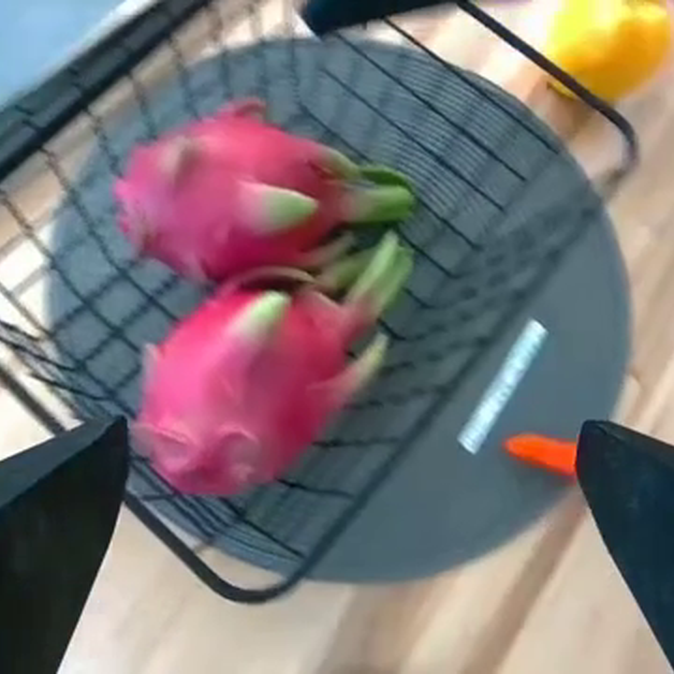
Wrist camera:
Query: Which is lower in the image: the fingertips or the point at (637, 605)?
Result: the point at (637, 605)
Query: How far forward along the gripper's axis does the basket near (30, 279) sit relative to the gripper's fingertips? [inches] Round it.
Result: 10
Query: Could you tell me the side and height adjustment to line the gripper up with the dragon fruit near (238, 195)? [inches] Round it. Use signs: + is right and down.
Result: -2, -1
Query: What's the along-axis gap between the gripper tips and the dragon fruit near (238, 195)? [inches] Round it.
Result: 8
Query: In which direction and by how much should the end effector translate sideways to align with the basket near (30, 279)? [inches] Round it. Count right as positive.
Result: -7
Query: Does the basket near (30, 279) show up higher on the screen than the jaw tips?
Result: yes
